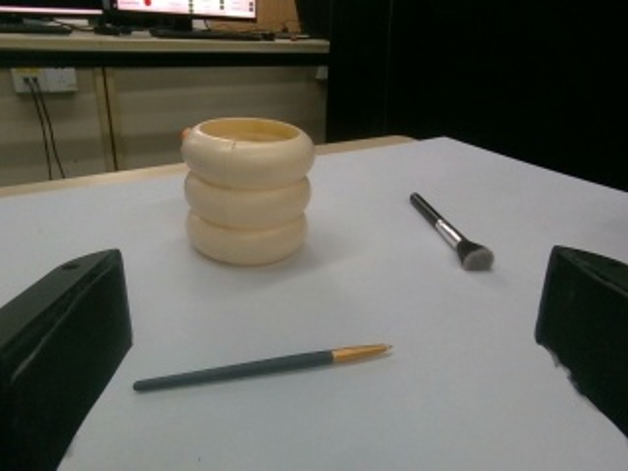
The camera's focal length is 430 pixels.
Q: Before I pick it up, is the cream ribbed holder wider than 6cm?
A: Yes.
Q: Now find how far the cream ribbed holder located at [250, 191] is from the black makeup brush located at [448, 234]. Give it in cm.
A: It's about 20.0cm.
Q: What distance separates the cream ribbed holder from the camera (cm)?
A: Roughly 30.9cm from the viewpoint.
